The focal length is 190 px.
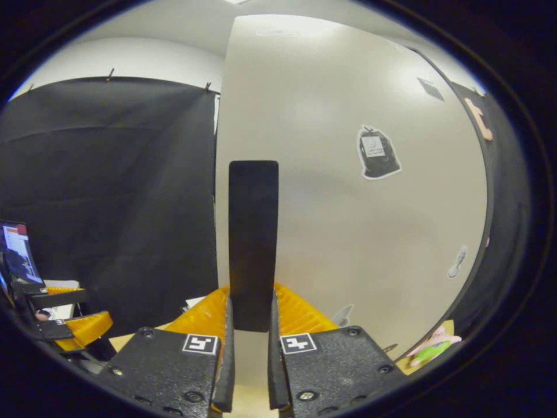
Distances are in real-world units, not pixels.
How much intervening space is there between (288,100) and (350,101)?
6.1 centimetres

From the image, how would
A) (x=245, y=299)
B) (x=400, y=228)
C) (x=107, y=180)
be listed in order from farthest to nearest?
(x=107, y=180) → (x=400, y=228) → (x=245, y=299)

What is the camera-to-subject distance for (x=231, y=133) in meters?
0.160

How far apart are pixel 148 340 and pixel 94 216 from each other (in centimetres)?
73.2

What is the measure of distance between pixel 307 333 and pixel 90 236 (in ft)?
2.585

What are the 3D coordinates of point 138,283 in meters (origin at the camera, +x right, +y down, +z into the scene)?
(-0.559, 0.348, 0.544)

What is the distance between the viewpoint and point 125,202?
52.8 centimetres

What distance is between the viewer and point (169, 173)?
0.658 m

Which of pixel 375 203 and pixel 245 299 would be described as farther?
pixel 375 203

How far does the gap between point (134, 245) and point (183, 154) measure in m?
0.487

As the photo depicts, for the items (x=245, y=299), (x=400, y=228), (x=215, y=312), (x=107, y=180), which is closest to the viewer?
(x=215, y=312)

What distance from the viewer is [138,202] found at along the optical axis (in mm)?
568

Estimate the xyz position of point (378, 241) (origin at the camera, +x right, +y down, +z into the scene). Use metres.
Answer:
(0.089, 0.031, 0.145)

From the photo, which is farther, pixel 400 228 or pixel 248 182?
pixel 400 228

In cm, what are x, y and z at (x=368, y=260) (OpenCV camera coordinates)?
(8.2, 5.0, 14.7)

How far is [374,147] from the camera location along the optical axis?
0.143 m

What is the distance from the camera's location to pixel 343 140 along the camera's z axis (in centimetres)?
14.7

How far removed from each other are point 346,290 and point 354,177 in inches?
4.50

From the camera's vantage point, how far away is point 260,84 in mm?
155

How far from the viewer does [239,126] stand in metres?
0.159

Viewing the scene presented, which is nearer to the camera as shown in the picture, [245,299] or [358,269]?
[245,299]

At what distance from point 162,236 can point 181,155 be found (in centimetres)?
40.3

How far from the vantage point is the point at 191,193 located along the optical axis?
0.735 metres
